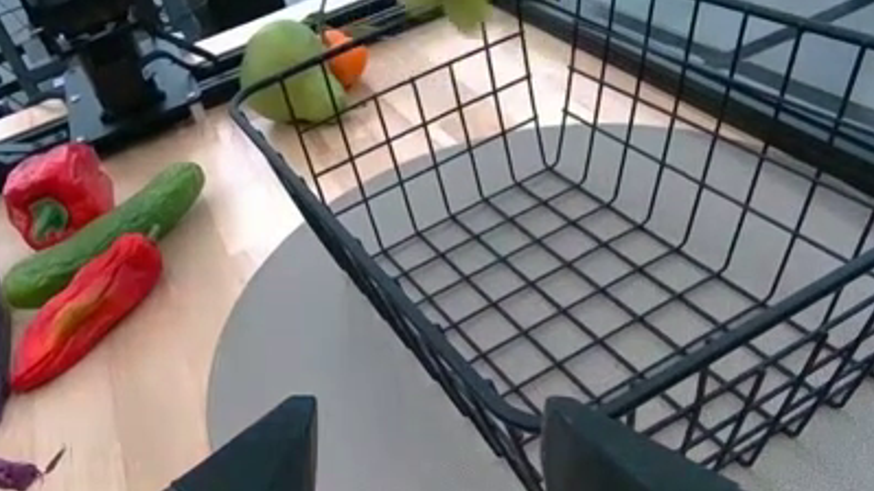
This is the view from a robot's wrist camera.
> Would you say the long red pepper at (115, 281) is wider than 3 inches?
nope
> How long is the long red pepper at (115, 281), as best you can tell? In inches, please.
I'd guess 4.7 inches.
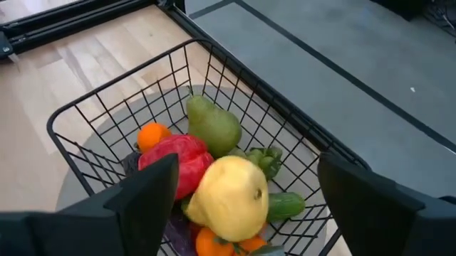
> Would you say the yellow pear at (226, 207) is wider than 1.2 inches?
yep
